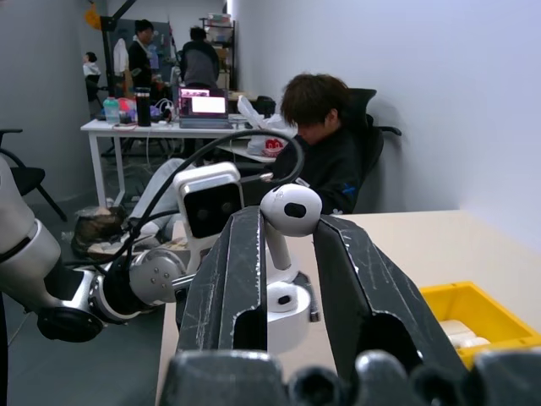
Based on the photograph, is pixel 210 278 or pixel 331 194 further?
pixel 331 194

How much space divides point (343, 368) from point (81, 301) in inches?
13.72

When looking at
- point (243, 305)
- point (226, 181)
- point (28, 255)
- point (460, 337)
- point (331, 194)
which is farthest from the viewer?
point (331, 194)

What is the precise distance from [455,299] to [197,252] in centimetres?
40.3

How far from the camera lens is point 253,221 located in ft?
0.282

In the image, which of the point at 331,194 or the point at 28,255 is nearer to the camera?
the point at 28,255

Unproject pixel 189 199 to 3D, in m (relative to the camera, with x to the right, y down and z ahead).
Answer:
(-0.051, -0.002, 0.224)

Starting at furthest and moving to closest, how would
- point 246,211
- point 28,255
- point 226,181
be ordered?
point 28,255, point 226,181, point 246,211

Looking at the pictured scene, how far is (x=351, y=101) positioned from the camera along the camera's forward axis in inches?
45.04

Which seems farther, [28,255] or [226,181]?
[28,255]

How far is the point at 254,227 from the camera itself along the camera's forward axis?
82mm

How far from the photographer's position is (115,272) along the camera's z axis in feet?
1.098

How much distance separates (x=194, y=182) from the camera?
22.6cm

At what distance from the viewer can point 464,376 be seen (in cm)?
4.9

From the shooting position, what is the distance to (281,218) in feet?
0.326

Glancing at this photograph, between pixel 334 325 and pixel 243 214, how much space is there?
37 millimetres

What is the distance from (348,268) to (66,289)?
0.357 m

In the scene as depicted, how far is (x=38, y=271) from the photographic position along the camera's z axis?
314 millimetres

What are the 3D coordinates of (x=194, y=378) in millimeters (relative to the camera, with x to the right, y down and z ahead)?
(-9, 23, 42)

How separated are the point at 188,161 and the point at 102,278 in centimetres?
16.6

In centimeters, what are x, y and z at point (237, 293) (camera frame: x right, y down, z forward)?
(-0.5, 1.7, 6.1)

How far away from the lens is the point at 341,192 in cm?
102.5
